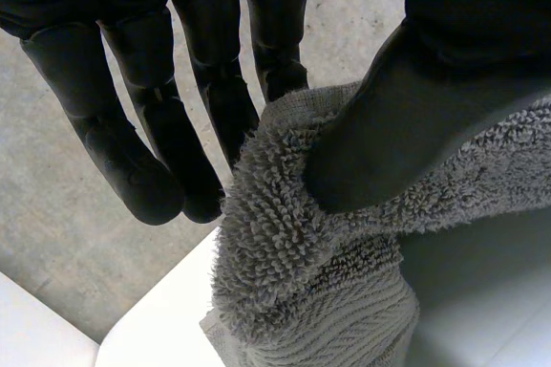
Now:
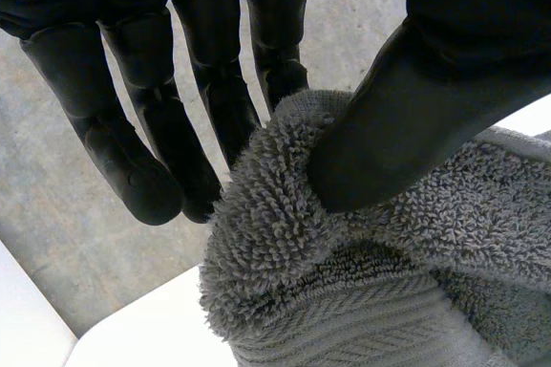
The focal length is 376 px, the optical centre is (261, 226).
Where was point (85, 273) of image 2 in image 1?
[88, 280]
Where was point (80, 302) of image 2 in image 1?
[92, 309]
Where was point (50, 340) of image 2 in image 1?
[71, 352]
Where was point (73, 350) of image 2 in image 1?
[97, 356]
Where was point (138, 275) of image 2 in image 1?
[142, 269]
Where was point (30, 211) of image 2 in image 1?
[15, 231]
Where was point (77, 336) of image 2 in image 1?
[98, 342]
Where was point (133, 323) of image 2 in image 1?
[148, 316]
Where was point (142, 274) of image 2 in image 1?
[146, 267]
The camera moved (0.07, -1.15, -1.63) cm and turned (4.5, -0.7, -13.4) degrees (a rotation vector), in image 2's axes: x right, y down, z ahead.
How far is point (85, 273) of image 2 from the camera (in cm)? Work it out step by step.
Match in image 1: (88, 280)
Lens distortion: small
Without the rotation = (88, 280) rotated by (-4.5, 0.7, 13.4) degrees = (81, 268)
Shift in y = 268 - 273 = -5 px, too small to triangulate
Depth by eye: about 66.5 cm
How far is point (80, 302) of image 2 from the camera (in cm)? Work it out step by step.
Match in image 1: (92, 309)
Lens distortion: small
Without the rotation = (92, 309) rotated by (-4.5, 0.7, 13.4) degrees = (77, 298)
Shift in y = 298 - 302 = -4 px, too small to triangulate
Depth by eye: about 67.3 cm
